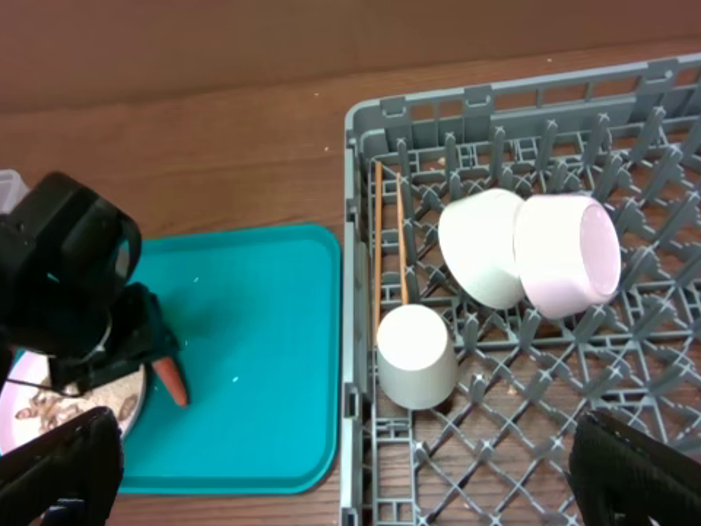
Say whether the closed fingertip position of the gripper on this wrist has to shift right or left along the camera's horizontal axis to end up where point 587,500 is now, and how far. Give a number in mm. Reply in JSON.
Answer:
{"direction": "right", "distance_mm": 47}

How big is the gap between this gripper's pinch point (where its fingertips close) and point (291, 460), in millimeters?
419

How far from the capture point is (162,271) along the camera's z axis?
0.615 metres

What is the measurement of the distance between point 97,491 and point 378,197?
0.513m

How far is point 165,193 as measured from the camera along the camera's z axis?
0.683 metres

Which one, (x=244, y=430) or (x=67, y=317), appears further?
(x=244, y=430)

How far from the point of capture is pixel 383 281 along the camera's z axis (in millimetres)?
524

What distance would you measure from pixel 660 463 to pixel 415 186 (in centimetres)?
52.3

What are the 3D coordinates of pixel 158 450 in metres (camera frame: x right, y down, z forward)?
(-0.207, 0.202, 0.506)

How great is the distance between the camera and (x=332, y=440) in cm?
47.1

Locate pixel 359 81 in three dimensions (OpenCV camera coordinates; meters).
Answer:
(0.014, -0.275, 0.714)

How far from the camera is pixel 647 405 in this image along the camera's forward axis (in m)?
0.421

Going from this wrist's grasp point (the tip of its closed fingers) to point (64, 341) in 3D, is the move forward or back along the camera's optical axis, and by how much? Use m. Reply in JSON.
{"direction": "forward", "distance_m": 0.263}

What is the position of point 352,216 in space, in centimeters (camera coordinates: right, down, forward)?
(0.2, -4.8, 49.8)

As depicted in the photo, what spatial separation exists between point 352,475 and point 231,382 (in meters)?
0.211

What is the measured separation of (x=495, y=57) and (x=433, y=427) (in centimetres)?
51.9

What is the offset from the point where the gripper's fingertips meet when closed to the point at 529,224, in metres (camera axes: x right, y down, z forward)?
(0.157, -0.068, 0.318)

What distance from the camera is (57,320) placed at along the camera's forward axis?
0.347 meters

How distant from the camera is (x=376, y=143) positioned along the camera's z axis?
59.0cm

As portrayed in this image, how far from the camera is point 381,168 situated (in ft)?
1.975

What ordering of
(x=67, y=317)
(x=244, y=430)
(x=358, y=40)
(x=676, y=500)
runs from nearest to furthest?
(x=676, y=500) < (x=67, y=317) < (x=244, y=430) < (x=358, y=40)

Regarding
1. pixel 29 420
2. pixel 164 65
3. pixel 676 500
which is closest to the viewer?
pixel 676 500

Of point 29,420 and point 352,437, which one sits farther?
point 29,420

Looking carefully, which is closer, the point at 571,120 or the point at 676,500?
the point at 676,500

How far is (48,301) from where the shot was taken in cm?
33.9

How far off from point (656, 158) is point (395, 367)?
411 mm

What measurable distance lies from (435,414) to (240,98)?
1.842 ft
